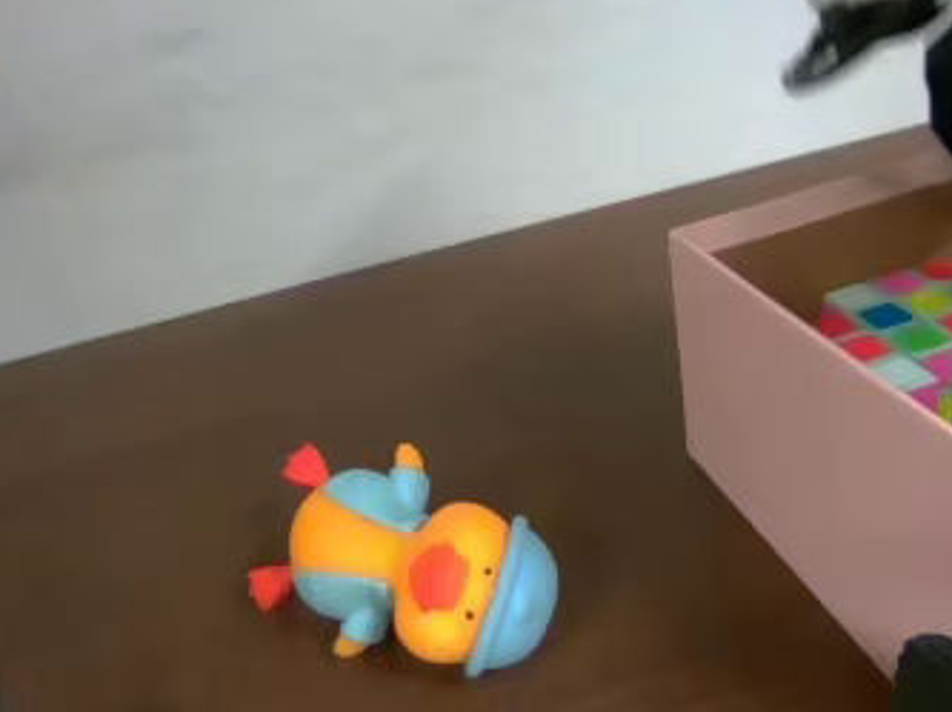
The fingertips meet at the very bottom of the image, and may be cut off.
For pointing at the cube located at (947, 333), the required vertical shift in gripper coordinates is down.
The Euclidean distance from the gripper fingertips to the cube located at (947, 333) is 292 mm.
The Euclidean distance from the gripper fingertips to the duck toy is 199 mm.
